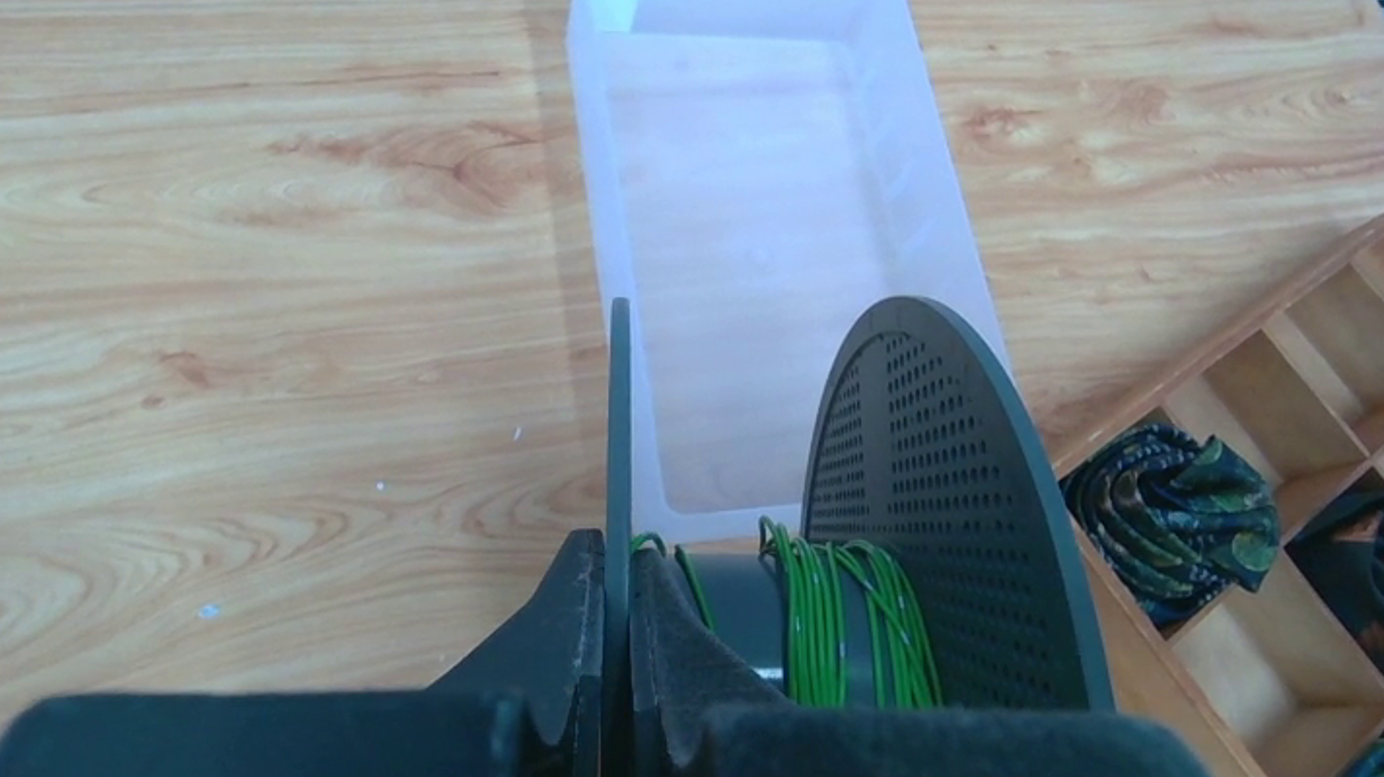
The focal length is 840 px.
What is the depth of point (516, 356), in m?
0.395
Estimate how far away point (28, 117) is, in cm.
38.5
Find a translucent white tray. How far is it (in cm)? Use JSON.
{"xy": [770, 177], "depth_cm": 45.1}
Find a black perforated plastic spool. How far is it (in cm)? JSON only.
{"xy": [932, 482], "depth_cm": 16.2}
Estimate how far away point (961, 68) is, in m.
0.506
